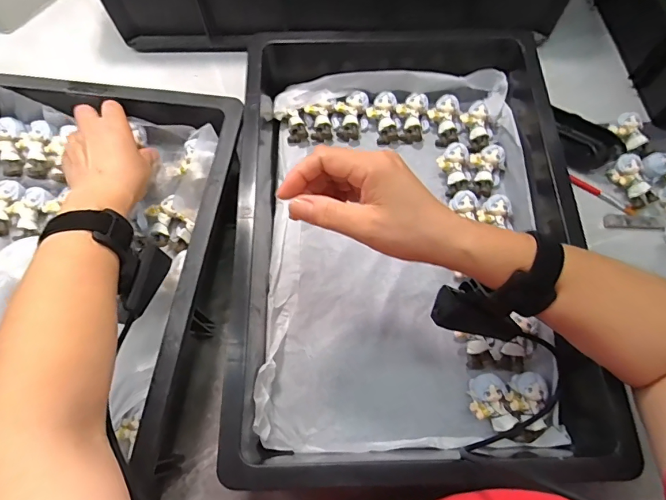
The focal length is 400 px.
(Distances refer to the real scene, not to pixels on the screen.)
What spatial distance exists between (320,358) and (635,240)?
0.35 m

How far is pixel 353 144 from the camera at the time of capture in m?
0.49

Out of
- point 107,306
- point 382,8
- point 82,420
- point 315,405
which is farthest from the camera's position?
point 382,8

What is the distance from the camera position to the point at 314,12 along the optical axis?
1.680ft

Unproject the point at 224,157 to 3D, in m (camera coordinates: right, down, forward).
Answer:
(-0.101, -0.086, 0.385)

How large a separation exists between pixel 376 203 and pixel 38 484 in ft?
0.77

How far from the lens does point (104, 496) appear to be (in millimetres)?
204

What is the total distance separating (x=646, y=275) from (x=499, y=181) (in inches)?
8.68

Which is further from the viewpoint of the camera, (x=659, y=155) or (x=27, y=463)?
(x=659, y=155)

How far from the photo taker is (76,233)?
0.29 meters

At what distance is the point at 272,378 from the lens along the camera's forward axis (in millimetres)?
366

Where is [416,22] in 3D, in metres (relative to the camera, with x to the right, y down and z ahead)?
(0.102, -0.274, 0.504)

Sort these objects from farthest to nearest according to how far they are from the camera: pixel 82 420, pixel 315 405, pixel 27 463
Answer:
pixel 315 405 > pixel 82 420 > pixel 27 463

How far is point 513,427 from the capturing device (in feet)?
1.13

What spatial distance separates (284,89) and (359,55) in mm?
109

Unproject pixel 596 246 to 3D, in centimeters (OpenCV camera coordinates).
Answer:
(28.5, -0.3, 43.2)

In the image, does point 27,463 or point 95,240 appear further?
point 95,240

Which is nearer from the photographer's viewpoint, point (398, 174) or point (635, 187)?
point (398, 174)

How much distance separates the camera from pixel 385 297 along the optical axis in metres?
0.42

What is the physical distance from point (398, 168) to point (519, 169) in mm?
229

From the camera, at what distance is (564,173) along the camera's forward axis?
0.37 metres

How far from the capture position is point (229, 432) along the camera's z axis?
0.943 ft

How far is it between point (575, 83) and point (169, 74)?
526mm
